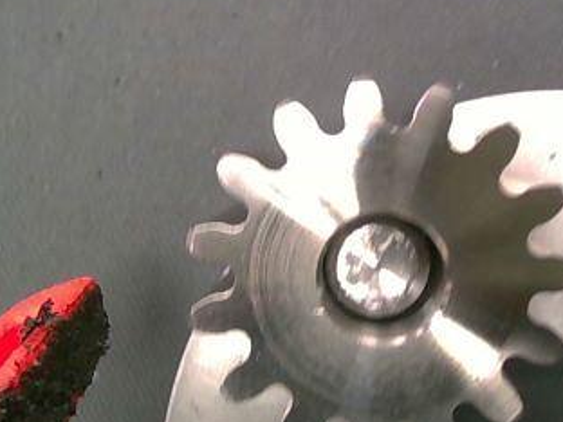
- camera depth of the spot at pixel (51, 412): 3.5 inches
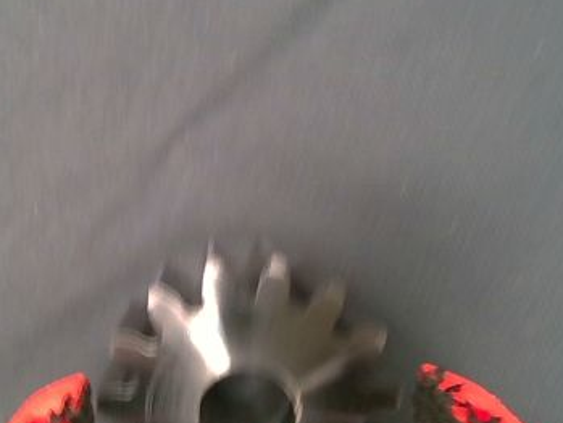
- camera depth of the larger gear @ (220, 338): 4.1 inches
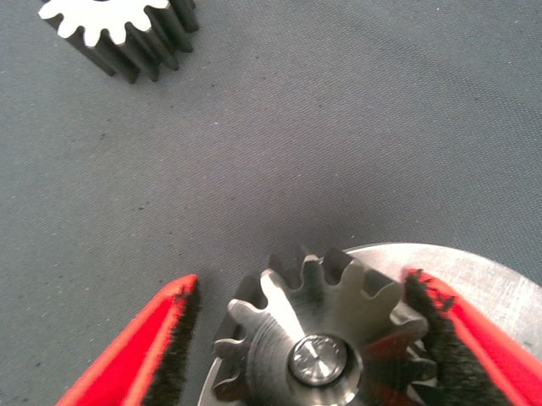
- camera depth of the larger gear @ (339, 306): 2.8 inches
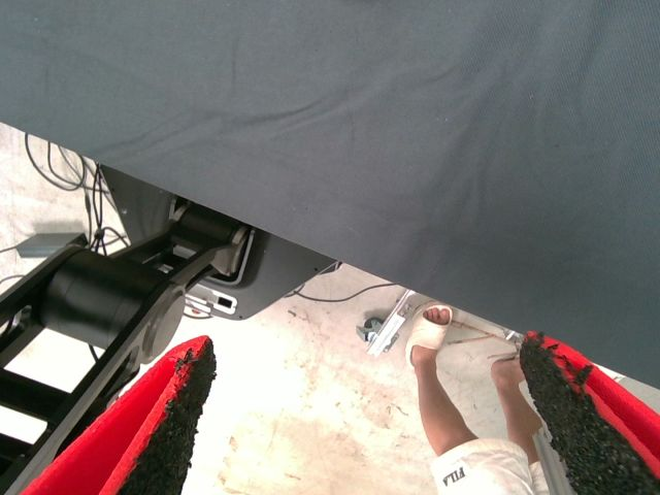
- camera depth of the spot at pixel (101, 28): 9.5 inches
